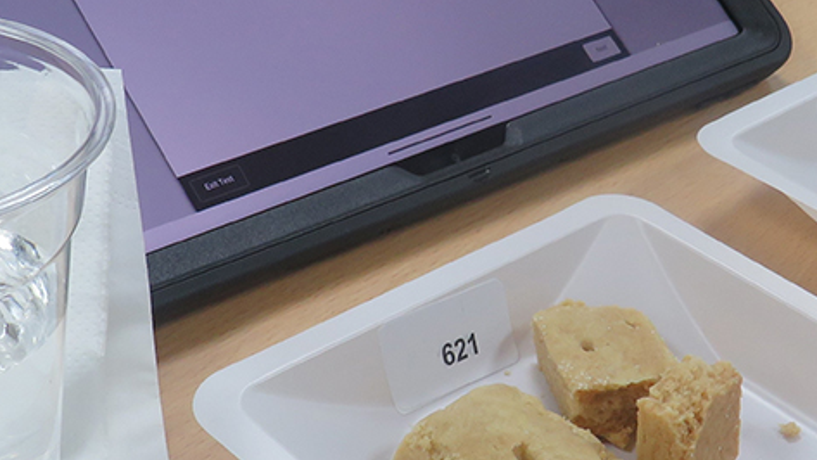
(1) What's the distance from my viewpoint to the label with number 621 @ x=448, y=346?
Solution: The label with number 621 @ x=448, y=346 sits about 12.9 inches away.
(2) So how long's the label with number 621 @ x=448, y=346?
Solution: Probably 1.1 inches.
